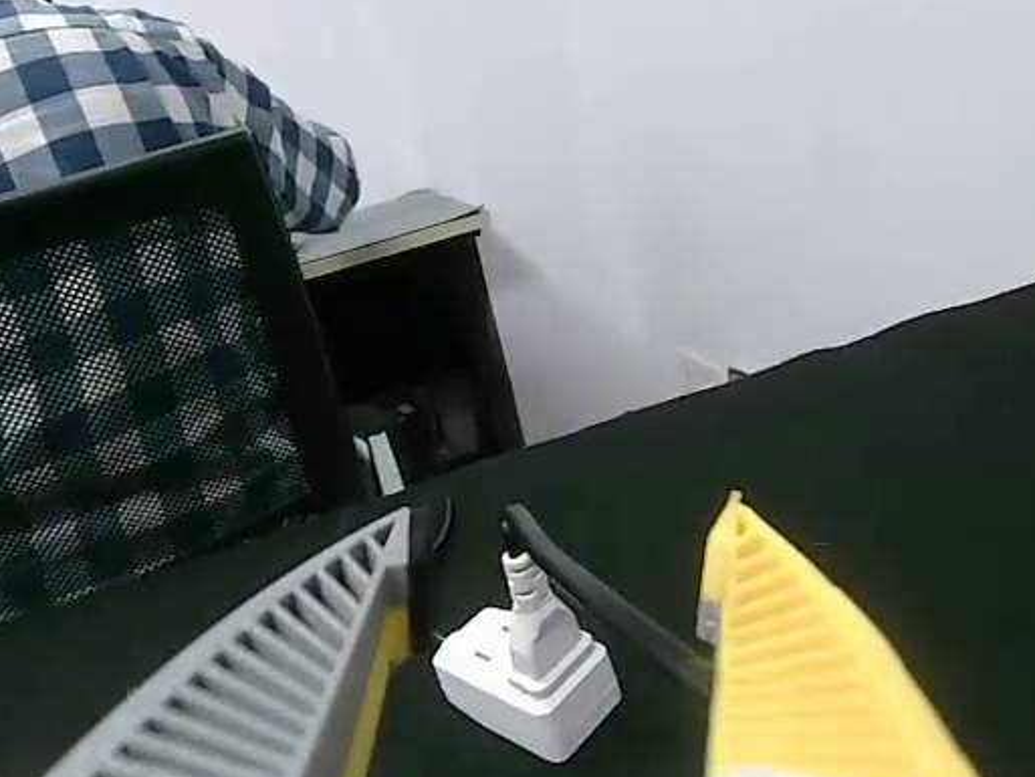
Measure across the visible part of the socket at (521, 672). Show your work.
True span ≈ 5.0 cm
Edges: (450, 634), (604, 717)
Apparent span = √((604 − 450)² + (717 − 634)²) = 175 px
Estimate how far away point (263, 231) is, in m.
0.537
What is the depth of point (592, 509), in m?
0.357
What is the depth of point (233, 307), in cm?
55.5
